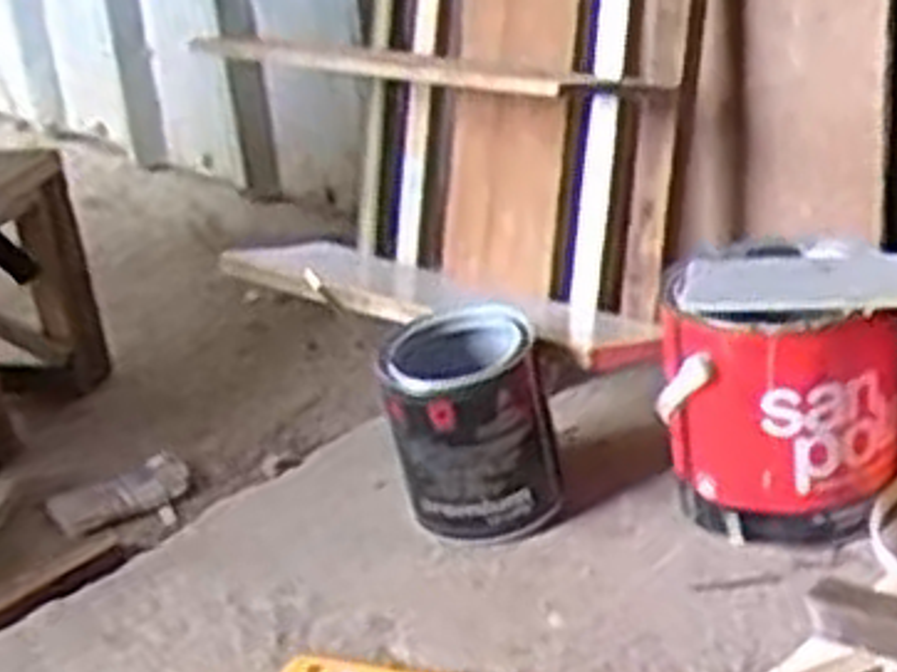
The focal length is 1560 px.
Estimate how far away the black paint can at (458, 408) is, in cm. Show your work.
Edge pixels: (445, 310), (496, 541)
True size ≈ 16.3 cm
Apparent size = √((496 - 445)² + (541 - 310)²) = 237 px
Depth = focal length × true size / apparent size = 1560 × 16.3 / 237 = 107.3 cm
